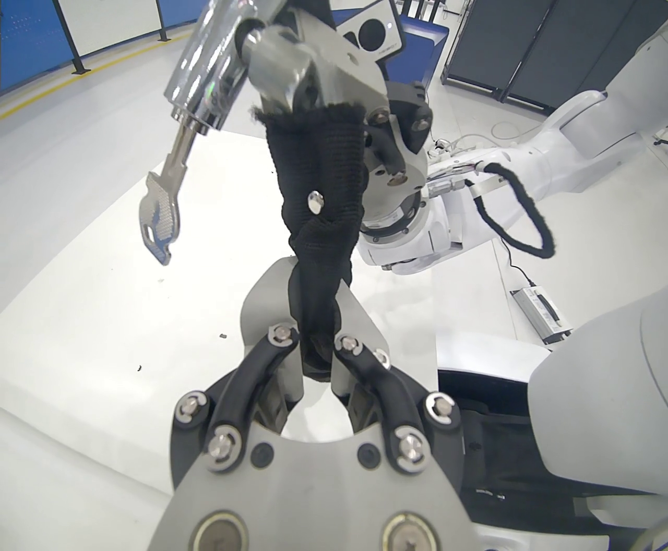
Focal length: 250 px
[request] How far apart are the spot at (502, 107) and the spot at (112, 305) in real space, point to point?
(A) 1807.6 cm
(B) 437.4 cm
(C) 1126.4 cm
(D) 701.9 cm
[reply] (B) 437.4 cm
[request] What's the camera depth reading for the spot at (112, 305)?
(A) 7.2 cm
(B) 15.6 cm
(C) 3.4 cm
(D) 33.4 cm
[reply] (D) 33.4 cm
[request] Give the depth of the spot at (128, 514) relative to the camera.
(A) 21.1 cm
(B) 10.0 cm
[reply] (A) 21.1 cm
